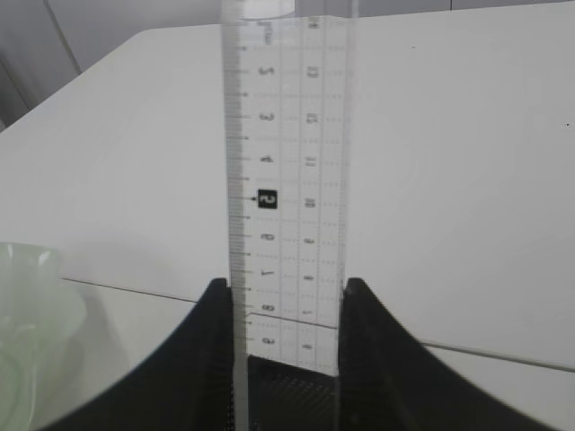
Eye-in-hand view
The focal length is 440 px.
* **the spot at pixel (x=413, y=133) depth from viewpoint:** 18 in
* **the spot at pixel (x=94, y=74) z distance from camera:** 31 in
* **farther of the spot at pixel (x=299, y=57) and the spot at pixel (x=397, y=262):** the spot at pixel (x=397, y=262)
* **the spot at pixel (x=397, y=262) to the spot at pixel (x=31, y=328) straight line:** 11 in
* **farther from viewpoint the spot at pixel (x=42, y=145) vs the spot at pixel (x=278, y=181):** the spot at pixel (x=42, y=145)
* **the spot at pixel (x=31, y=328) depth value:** 13 in
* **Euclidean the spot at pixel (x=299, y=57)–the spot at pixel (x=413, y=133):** 15 in
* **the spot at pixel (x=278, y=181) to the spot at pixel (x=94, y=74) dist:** 31 in
